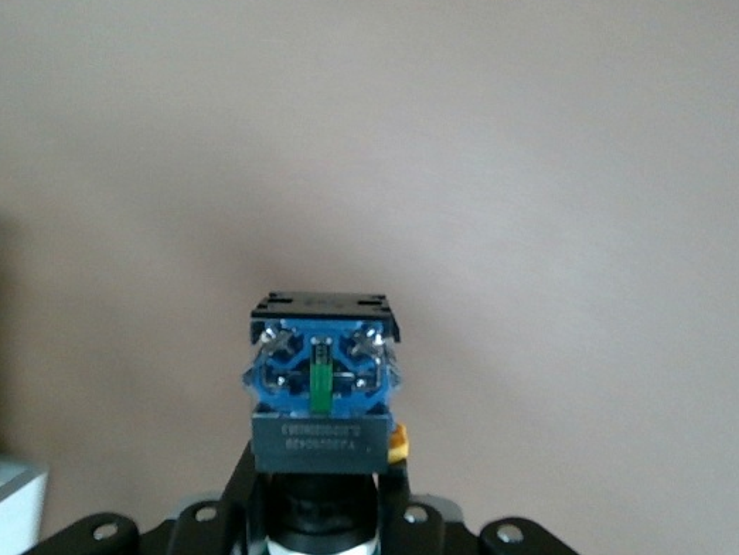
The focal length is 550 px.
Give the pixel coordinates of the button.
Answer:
[324, 387]

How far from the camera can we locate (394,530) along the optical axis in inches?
4.46

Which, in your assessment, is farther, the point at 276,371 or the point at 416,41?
the point at 416,41

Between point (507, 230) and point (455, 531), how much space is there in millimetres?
250

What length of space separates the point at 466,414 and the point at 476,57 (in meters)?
0.225

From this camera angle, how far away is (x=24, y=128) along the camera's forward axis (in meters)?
0.357

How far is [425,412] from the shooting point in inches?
14.08

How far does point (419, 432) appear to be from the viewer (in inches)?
14.14

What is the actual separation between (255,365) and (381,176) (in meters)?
0.236

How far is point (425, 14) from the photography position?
335 mm

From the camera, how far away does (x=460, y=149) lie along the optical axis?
34.1 centimetres

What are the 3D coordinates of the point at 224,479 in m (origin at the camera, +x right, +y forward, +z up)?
(-0.099, 0.371, -0.137)

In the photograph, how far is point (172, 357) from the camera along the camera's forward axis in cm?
36.5

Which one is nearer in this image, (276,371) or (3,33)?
(276,371)

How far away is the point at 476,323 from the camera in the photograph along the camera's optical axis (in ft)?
1.149

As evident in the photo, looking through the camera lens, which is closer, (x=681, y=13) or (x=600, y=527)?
(x=681, y=13)

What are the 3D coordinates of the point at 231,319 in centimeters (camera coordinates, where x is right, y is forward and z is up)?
(-9.1, 36.0, -2.8)
